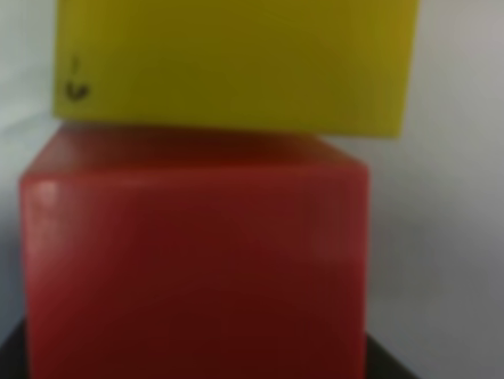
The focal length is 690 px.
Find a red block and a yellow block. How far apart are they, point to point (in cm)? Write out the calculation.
Red block: pixel (195, 259), depth ≈ 8.5 cm
Yellow block: pixel (237, 10), depth ≈ 7.1 cm
Offset in the image plane ≈ 2.8 cm
Depth offset = 8.5 − 7.1 = 1.4 cm
Distance = √(offset in the image plane² + depth offset²) = √(2.8² + 1.4²) = 3.1 cm
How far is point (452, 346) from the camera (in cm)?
9.8
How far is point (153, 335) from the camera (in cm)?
8.7
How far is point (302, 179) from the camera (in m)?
0.084
